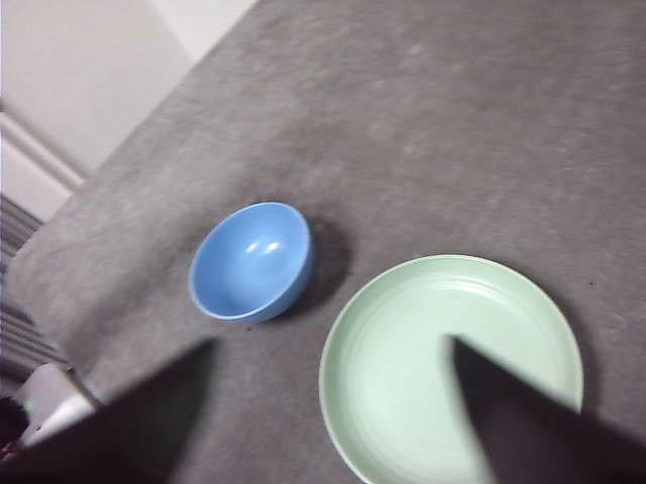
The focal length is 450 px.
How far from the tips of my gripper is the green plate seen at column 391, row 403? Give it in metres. Something like 0.277 metres.
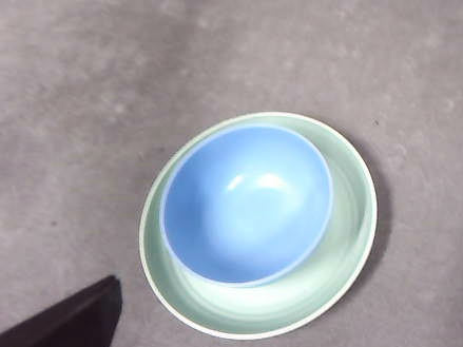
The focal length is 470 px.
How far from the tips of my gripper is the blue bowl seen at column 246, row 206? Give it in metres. Something like 0.304 metres.
